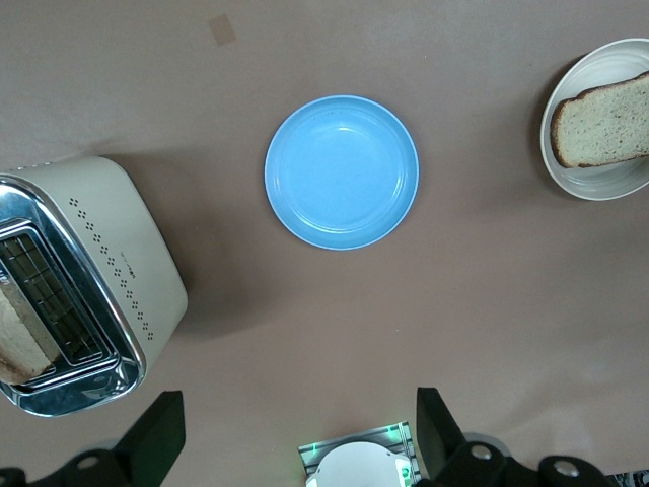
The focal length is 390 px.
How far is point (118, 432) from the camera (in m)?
0.65
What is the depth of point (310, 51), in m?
0.48
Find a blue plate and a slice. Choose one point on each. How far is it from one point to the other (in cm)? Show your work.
Blue plate: at (341, 159), depth ≈ 51.4 cm
Slice: at (598, 127), depth ≈ 50.8 cm
Offset across the image ≈ 33.9 cm
Depth offset = 51.4 − 50.8 = 0.6 cm
Total distance = √(offset across the image² + depth offset²) = √(33.9² + 0.6²) = 33.9 cm
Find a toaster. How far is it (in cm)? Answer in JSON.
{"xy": [86, 263], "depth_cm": 36.6}
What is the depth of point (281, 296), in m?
0.58
